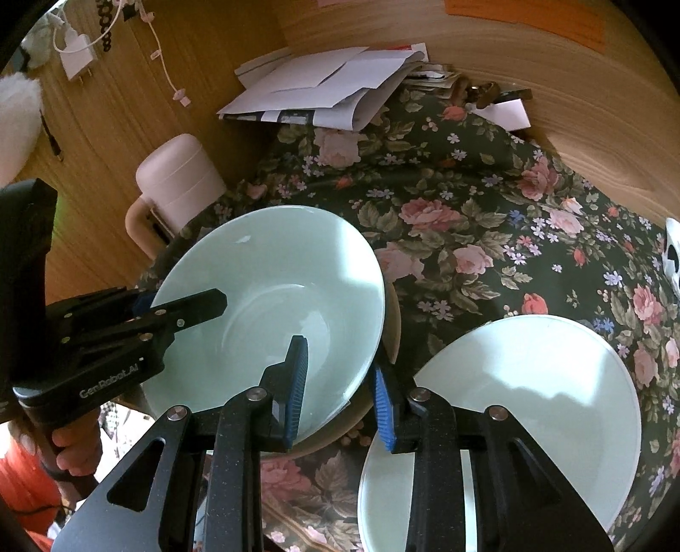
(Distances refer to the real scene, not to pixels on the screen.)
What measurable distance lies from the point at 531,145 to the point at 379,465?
12.34 inches

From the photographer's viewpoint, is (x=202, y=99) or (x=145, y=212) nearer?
(x=145, y=212)

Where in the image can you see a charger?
(77, 60)

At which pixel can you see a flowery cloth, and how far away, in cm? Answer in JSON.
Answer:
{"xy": [489, 238], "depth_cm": 20.9}

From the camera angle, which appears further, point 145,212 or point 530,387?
point 145,212

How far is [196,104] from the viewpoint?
239mm

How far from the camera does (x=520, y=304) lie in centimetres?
16.8

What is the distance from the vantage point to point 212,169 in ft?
0.793

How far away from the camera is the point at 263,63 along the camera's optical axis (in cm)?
28.1

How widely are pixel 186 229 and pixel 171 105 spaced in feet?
0.534

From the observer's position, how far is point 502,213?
0.715 feet

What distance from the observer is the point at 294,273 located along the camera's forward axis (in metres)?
0.176

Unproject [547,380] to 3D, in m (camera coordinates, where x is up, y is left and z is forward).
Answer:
(-0.066, -0.143, 0.121)

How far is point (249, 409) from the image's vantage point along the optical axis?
0.071 meters

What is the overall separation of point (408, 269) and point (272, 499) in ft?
0.697

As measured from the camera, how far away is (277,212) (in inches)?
6.60

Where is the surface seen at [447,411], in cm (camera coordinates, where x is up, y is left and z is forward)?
(-4.0, -3.5, 6.8)

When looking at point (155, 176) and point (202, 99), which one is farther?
point (202, 99)

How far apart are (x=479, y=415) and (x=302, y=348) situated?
2.88 inches
